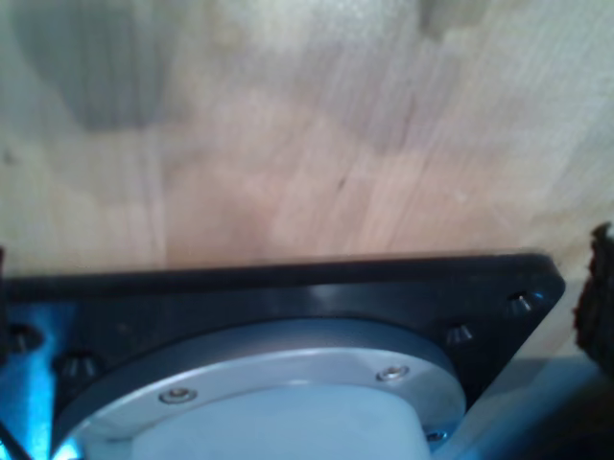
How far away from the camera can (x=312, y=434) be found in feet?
0.438

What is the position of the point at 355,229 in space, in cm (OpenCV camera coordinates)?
(1.1, -0.1, 13.0)

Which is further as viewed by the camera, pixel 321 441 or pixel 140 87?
pixel 321 441

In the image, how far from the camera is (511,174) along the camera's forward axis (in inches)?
4.95

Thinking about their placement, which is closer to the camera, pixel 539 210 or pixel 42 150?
pixel 42 150

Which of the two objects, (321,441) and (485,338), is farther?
(485,338)

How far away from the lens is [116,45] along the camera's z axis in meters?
0.086

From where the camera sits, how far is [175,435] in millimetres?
136

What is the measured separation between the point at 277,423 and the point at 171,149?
6.8 cm

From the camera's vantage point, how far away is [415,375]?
0.155 metres

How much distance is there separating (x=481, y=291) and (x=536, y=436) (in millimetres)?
147

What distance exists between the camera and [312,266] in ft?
0.445

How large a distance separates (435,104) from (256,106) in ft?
0.108

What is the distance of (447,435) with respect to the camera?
0.193 meters

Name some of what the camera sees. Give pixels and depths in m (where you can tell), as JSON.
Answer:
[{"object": "black mounting plate", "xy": [289, 298], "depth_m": 0.134}, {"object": "grey metal ring", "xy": [279, 368]}]

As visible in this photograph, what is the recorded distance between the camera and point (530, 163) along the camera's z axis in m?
0.124

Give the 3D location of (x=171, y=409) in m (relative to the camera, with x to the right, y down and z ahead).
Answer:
(-0.032, 0.042, 0.140)

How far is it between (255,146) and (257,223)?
2.1cm
